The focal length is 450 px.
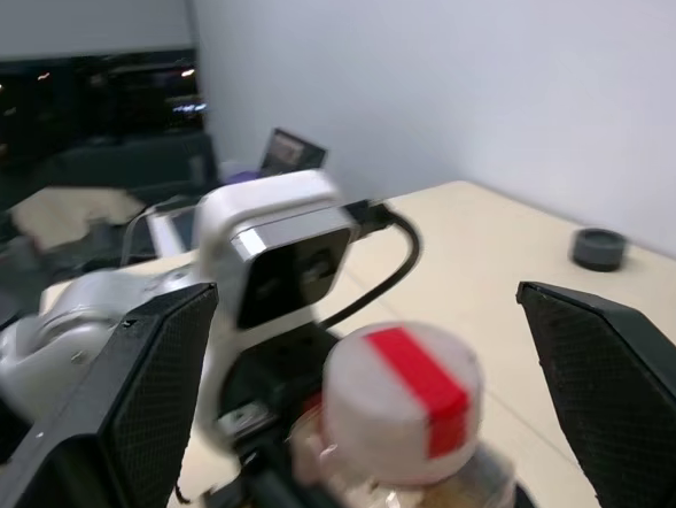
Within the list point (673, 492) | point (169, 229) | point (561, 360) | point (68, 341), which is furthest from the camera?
point (169, 229)

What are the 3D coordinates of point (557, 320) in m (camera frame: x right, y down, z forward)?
(0.043, 0.013, 0.089)

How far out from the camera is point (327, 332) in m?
0.189

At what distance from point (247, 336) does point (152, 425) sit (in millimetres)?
100

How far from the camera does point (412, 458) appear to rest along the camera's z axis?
97mm

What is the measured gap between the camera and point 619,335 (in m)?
0.072

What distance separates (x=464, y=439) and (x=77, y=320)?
180 mm

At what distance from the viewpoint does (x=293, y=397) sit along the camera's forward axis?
15.3 centimetres

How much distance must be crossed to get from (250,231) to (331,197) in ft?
0.104

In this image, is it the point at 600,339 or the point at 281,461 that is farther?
the point at 281,461

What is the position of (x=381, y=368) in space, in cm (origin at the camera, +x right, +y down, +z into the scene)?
(1.0, 2.7, 10.6)

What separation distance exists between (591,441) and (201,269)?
121mm

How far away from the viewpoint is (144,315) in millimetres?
76

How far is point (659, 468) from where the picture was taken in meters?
0.063

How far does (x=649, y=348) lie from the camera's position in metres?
0.069

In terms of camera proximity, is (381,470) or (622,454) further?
(381,470)

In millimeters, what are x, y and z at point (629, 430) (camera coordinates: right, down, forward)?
(43, 26, 68)

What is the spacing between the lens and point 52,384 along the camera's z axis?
20.2 cm

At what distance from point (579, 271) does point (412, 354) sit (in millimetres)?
579

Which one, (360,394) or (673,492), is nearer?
(673,492)

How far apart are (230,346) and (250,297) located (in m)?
0.028

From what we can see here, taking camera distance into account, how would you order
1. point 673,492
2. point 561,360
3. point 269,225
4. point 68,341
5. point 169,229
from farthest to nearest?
point 169,229 > point 68,341 > point 269,225 > point 561,360 > point 673,492

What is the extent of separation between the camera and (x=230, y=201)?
0.447 ft
